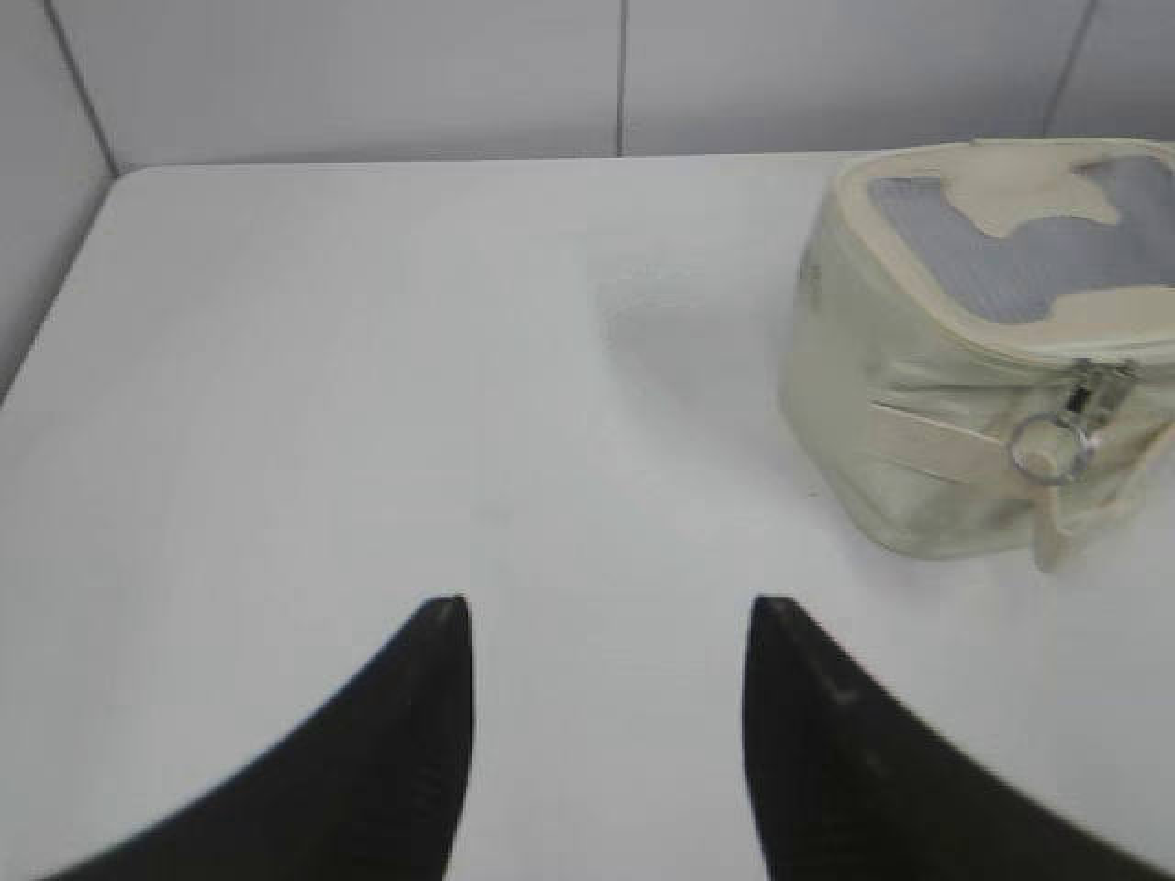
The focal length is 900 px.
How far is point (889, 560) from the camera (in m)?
0.388
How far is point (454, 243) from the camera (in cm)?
53.8
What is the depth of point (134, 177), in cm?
57.2
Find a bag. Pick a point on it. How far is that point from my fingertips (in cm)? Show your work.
Where the fingertips would meet: at (609, 659), depth ~ 12.0 cm
Bag: at (981, 366), depth ~ 28.8 cm
Forward = object depth - fingertip depth = 28.8 - 12.0 = 16.8 cm
Right of the fingertips ~ 12.1 cm
Down from the fingertips ~ -4.8 cm
Distance = sqrt(forward**2 + right**2 + down**2) = sqrt(16.8**2 + 12.1**2 + (-4.8)**2) = 21.3 cm
